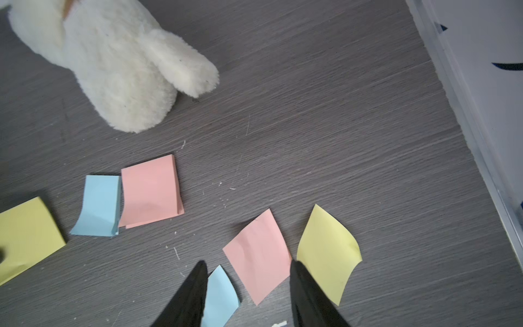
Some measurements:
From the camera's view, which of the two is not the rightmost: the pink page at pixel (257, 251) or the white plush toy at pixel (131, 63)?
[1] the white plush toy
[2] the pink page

1

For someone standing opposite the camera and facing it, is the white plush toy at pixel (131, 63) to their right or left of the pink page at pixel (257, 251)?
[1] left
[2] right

2

